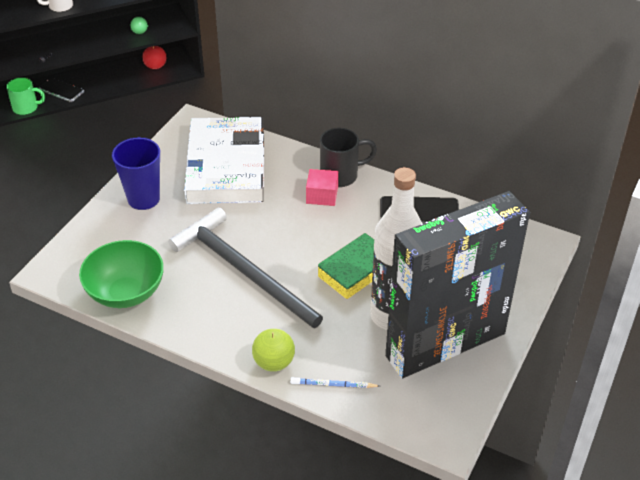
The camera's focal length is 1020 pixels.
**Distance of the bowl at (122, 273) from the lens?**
about 1.71 m

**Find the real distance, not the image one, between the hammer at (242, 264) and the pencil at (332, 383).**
about 0.28 m

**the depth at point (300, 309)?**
about 1.63 m

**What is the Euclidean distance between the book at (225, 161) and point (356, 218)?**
about 0.27 m

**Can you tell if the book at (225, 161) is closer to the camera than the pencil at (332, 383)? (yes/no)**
no

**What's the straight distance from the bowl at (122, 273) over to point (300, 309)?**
about 0.32 m

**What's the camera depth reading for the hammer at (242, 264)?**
about 1.70 m

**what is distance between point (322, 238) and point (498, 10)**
about 0.49 m

